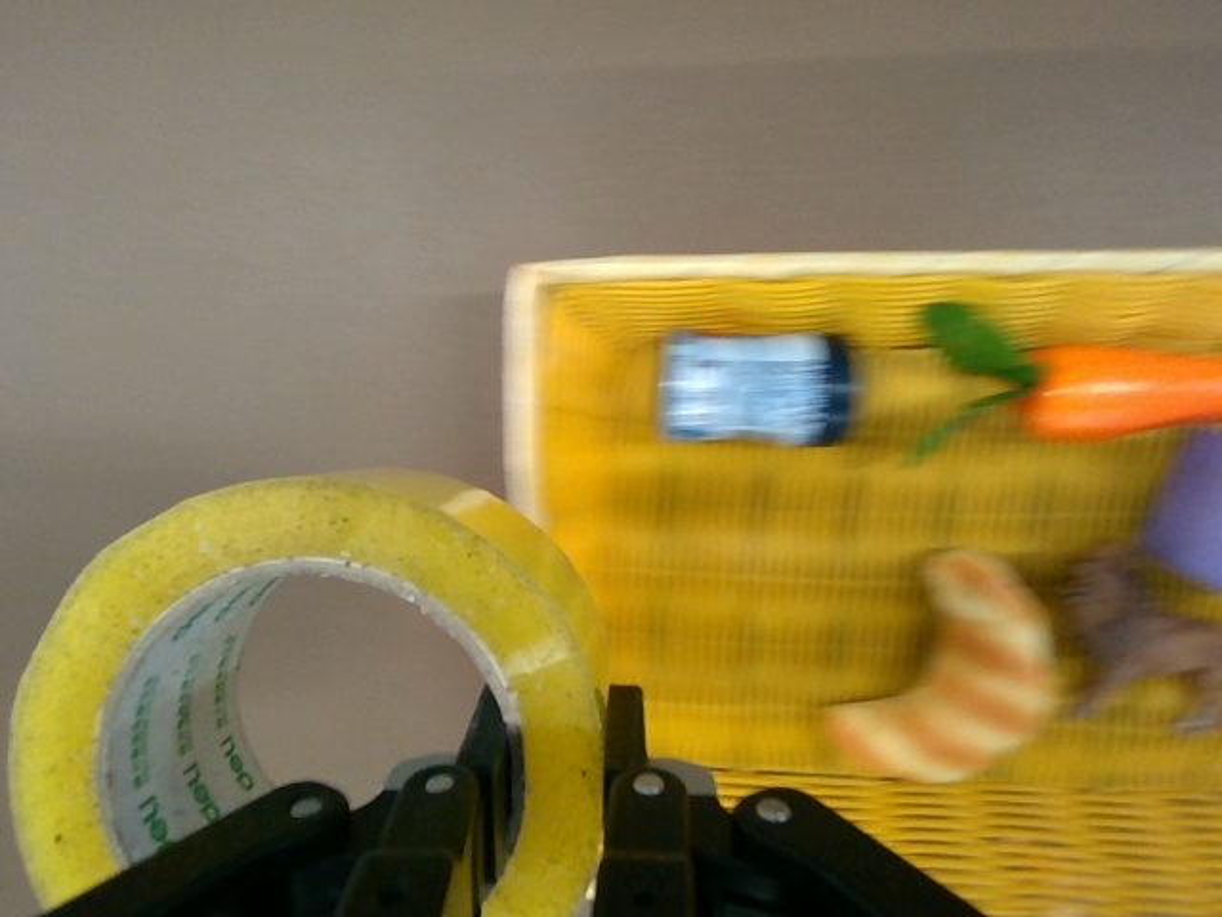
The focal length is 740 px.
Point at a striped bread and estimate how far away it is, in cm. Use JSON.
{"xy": [982, 696], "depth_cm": 33.1}
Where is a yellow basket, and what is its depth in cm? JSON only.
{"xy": [749, 568], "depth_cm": 36.1}
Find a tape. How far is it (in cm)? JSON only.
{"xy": [128, 749], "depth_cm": 13.6}
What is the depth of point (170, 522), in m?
0.12
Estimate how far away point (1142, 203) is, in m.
0.32
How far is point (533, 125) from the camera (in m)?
0.34
